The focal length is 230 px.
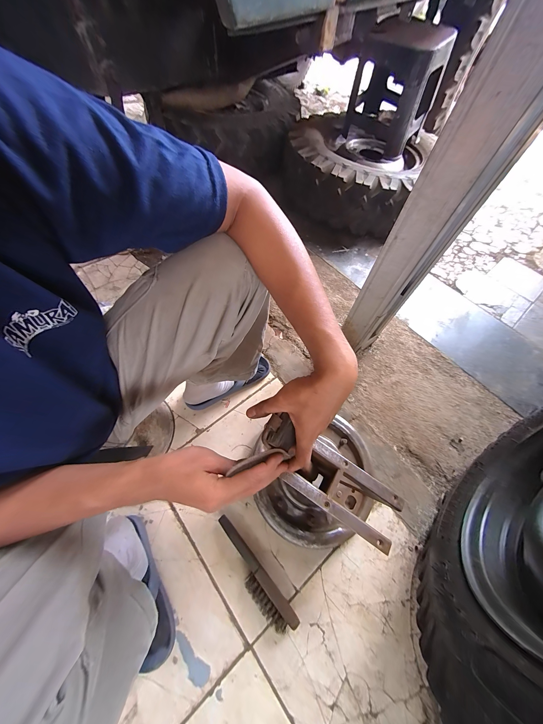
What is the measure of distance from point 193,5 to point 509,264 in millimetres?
1383

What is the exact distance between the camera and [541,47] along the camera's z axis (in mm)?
221

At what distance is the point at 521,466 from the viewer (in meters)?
0.487

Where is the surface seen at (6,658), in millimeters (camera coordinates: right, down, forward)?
(-207, 232, 181)

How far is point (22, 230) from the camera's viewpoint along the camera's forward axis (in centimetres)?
15.8

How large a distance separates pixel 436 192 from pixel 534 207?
1540mm

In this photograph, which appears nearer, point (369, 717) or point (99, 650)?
point (99, 650)

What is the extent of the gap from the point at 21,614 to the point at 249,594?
1.323 ft

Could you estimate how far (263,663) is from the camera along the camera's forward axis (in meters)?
0.436

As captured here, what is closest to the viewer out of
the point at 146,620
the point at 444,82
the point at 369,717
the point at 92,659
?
the point at 92,659

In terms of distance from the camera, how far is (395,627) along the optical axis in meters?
0.468

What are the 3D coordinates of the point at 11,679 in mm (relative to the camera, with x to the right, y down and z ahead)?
(-194, 237, 173)

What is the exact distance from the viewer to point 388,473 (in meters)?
0.603

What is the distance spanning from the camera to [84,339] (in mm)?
278

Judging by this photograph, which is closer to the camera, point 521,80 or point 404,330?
point 521,80

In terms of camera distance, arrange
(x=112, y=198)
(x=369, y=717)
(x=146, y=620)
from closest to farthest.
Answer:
(x=112, y=198)
(x=146, y=620)
(x=369, y=717)

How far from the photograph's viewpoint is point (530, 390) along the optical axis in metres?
0.717

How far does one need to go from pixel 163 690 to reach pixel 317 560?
1.131 feet

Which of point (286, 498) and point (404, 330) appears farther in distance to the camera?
point (404, 330)

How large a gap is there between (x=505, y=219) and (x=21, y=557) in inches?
77.22

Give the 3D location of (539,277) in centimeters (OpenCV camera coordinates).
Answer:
(112.2, -35.2, 96.8)

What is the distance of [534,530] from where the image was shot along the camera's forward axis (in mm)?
365

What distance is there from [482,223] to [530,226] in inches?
11.36
